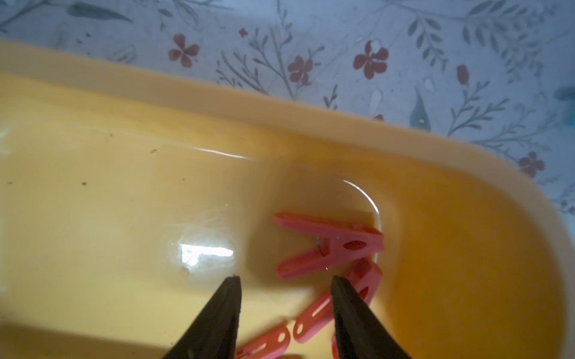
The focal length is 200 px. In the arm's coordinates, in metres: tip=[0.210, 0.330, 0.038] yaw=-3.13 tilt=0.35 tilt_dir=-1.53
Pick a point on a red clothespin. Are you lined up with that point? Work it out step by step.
Red clothespin: pixel (350, 241)
Where the gripper would land: (286, 275)
Error right in the image ≈ 0.031 m
Error up in the image ≈ 0.020 m
Image right, in the arm's axes = (cos(yaw), sin(yaw)) = (cos(-3.13), sin(-3.13)) = (-1.000, -0.012)
Image up, in the arm's axes = (-sin(yaw), cos(yaw)) = (0.012, -1.000)
Move = error right × image right + error up × image up = 0.031 × (-1.000, -0.012) + 0.020 × (0.012, -1.000) = (-0.031, -0.020) m
Goal = tip + move = (0.210, 0.330) + (-0.031, -0.020) = (0.179, 0.310) m
Distance to move = √((-0.031)² + (-0.020)²) = 0.037 m
Lined up (within 0.02 m)? 0.037 ≥ 0.02, so no
